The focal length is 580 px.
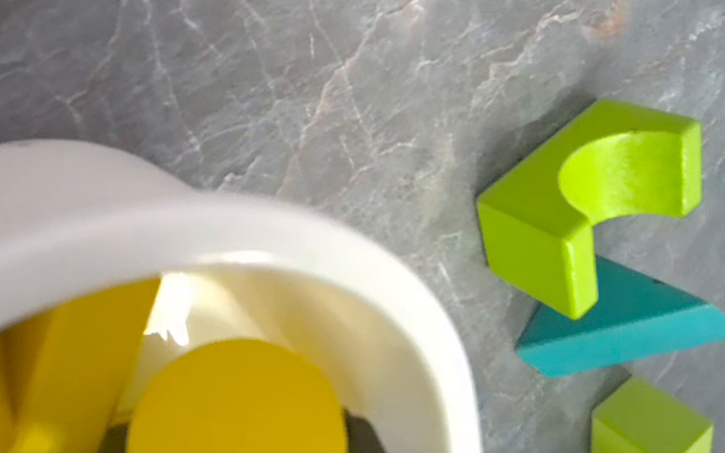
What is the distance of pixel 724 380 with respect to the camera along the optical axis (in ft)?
1.189

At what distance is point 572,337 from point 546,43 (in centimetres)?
9.1

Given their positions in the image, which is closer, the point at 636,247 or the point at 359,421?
the point at 359,421

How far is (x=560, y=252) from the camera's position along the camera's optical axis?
169mm

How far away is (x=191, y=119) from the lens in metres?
0.116

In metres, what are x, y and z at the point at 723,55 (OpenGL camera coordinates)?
(0.130, 0.062, -0.248)

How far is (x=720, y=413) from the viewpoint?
0.377 meters

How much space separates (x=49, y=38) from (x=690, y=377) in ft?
1.078

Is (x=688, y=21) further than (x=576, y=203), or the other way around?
(x=688, y=21)

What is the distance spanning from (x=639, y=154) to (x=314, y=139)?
10.2 centimetres

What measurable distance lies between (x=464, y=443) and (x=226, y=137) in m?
0.070

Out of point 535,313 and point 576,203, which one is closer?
point 576,203

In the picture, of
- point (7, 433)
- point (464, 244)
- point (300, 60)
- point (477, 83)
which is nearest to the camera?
point (7, 433)

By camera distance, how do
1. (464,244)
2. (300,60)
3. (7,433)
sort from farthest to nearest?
(464,244) > (300,60) > (7,433)

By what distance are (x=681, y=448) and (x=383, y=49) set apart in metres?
0.197

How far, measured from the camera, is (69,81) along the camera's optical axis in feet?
0.317

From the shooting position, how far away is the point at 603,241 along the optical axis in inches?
9.44

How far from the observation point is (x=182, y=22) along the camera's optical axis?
0.352 feet

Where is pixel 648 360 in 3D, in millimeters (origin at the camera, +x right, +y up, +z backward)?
(116, -50, -297)

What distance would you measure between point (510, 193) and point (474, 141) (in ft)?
0.057

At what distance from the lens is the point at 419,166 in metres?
0.165

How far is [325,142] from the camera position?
14.2 cm

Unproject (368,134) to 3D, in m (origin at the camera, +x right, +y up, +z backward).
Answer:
(0.001, 0.022, -0.149)
